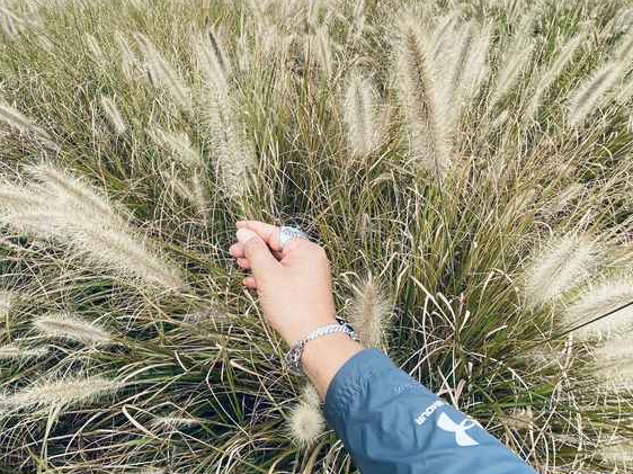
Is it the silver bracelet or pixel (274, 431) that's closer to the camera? the silver bracelet
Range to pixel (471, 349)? 0.543 m
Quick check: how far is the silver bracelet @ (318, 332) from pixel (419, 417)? 0.104 m
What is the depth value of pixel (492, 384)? 0.520 m
